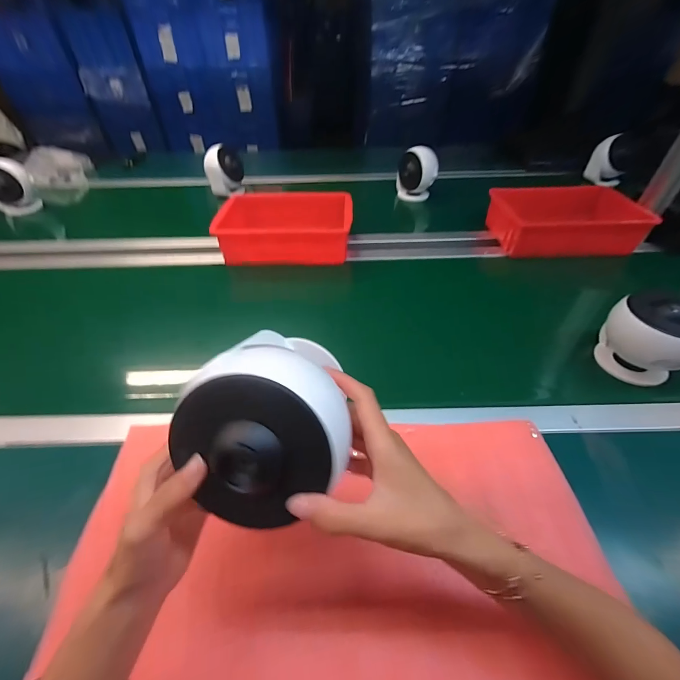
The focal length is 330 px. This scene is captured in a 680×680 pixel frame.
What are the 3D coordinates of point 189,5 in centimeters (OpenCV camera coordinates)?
(-85.2, -189.2, 185.2)

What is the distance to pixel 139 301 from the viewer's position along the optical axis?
1321 millimetres

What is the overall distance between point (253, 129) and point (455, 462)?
2.505m

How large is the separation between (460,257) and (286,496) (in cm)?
68.1

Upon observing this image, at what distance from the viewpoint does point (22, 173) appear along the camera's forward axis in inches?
36.70

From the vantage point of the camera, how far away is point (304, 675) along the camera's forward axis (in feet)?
0.878

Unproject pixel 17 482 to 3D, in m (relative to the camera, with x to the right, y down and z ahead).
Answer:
(-0.383, 0.169, 0.388)

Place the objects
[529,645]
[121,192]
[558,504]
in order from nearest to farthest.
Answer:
1. [529,645]
2. [558,504]
3. [121,192]

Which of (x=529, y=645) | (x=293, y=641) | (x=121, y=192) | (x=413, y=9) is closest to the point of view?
(x=529, y=645)

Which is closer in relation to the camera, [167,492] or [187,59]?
[167,492]

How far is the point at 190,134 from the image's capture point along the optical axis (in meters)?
2.270

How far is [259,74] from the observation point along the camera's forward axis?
6.662 ft

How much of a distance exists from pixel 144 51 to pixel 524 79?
236.7 centimetres

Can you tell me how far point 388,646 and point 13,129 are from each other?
2302 mm

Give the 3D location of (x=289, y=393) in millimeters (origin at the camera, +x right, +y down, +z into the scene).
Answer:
(-29, 31, 188)

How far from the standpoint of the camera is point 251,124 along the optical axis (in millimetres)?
2195

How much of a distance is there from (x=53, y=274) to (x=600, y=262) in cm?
161.6

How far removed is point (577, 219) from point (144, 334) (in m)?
1.553

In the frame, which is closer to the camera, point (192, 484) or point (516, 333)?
point (192, 484)

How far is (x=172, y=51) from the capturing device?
199.9 cm

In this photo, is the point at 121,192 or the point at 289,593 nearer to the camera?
the point at 289,593

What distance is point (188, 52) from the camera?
6.567 ft

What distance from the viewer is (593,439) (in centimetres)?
41.2
